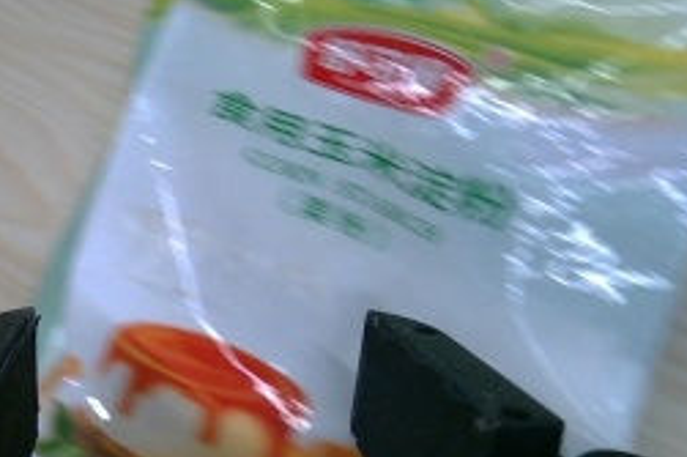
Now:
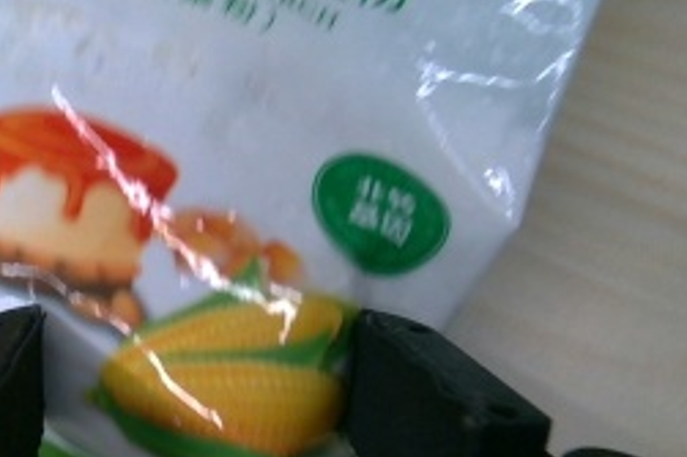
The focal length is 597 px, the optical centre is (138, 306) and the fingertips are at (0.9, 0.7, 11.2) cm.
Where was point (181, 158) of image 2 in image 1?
[306, 378]
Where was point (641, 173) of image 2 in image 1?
out of view
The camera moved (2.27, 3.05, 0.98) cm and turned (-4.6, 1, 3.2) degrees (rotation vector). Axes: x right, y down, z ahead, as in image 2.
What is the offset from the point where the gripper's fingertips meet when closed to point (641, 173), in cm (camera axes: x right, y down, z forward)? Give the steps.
Match in image 1: out of view, so can't triangulate
Estimated depth ≈ 13.5 cm
Right of the camera = (x − centre x) × depth ÷ focal length = (641 − 138) × 13.5 ÷ 597 = 11.4 cm
Down from the camera = (y − centre y) × depth ÷ focal length = (173 − 306) × 13.5 ÷ 597 = -3.0 cm
Offset = (right, down, depth) − fingertips = (11.4, -3.0, 13.5) − (0.9, 0.7, 11.2) = (10.5, -3.7, 2.3) cm
Is that point where the fingertips would close? no
